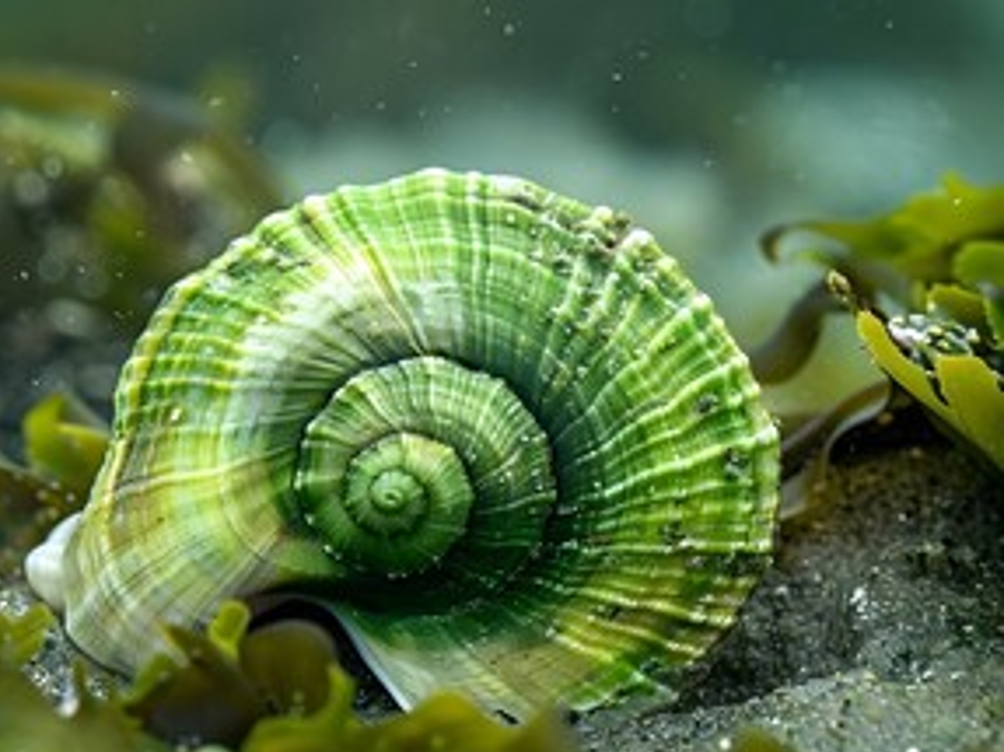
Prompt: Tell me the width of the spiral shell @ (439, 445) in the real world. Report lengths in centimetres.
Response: about 4.7 cm

